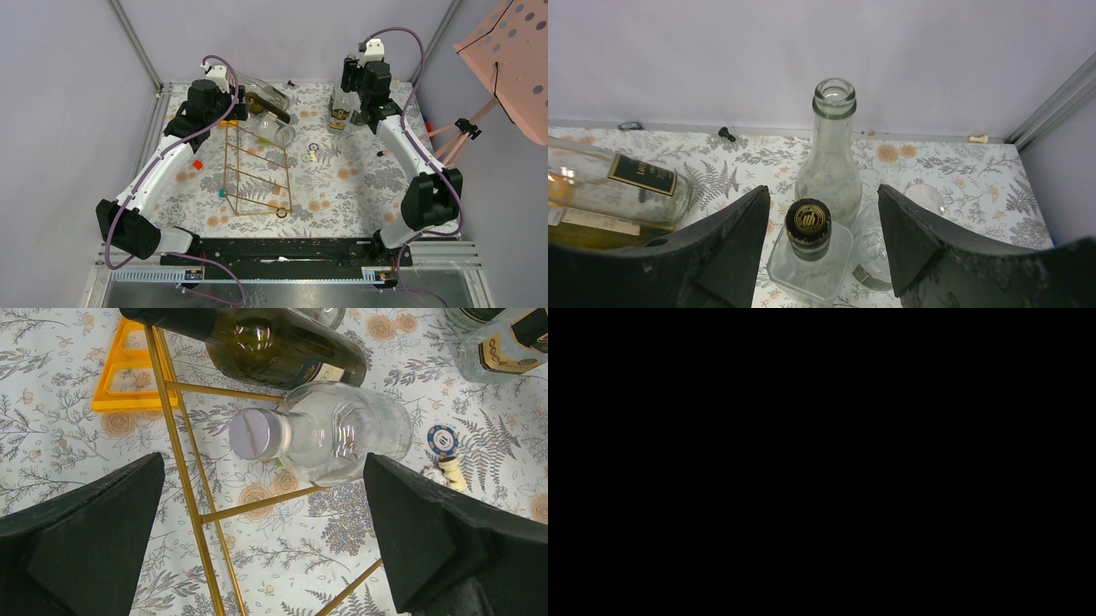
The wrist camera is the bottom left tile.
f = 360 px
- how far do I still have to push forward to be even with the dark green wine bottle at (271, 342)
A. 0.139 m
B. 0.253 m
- A
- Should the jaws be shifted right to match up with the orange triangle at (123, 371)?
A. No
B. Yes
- A
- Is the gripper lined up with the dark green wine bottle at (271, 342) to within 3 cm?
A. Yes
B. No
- B
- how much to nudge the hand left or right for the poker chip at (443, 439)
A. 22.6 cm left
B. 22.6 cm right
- B
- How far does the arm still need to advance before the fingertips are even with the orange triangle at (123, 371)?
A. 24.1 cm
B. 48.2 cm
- A
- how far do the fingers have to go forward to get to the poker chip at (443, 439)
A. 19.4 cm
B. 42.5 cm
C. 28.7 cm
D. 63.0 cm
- A
